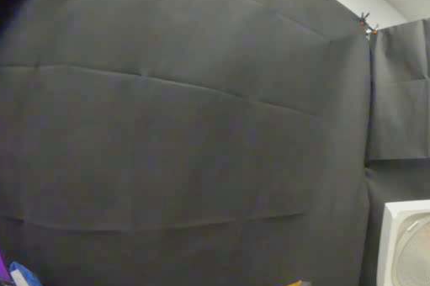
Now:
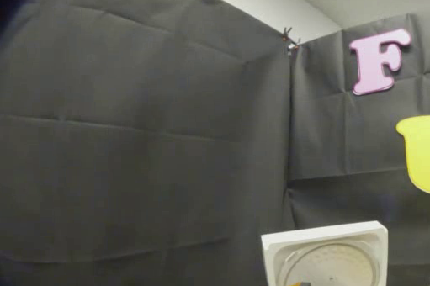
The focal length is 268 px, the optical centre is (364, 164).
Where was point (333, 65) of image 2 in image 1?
[415, 52]
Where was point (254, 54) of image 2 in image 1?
[337, 34]
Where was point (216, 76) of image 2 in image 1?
[304, 52]
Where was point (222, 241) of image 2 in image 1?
[300, 216]
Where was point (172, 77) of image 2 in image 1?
[262, 47]
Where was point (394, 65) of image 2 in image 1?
out of view
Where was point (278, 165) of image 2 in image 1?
[357, 145]
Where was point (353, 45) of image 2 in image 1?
out of view
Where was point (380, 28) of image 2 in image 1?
out of view
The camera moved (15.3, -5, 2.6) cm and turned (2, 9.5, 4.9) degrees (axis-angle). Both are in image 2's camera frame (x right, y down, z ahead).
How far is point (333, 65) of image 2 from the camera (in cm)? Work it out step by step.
Same point in image 1: (415, 52)
Lens distortion: too large to triangulate
Depth ≈ 124.9 cm
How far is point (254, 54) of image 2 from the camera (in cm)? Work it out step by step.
Same point in image 1: (337, 34)
Lens distortion: too large to triangulate
Depth ≈ 113.5 cm
